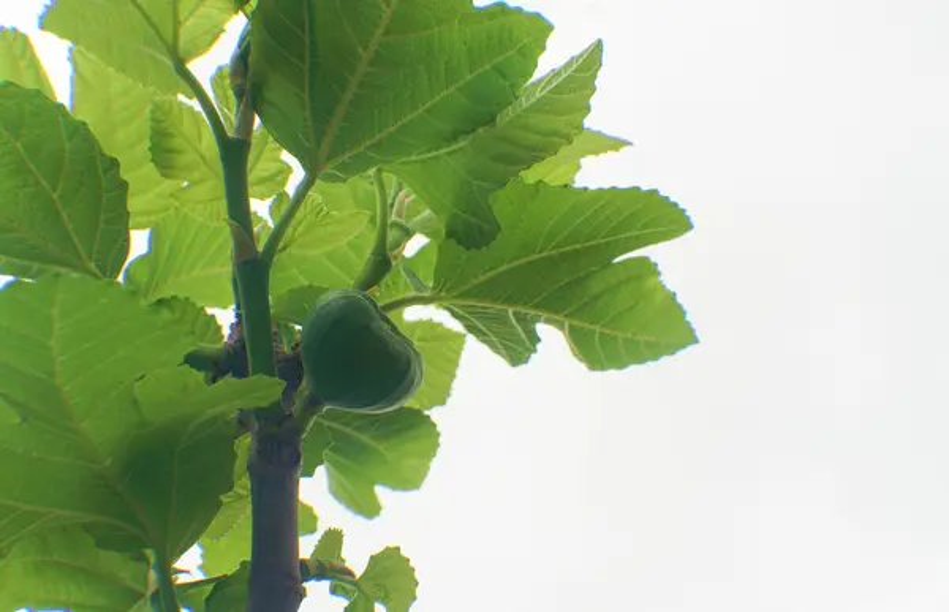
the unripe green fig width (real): 4.4 cm
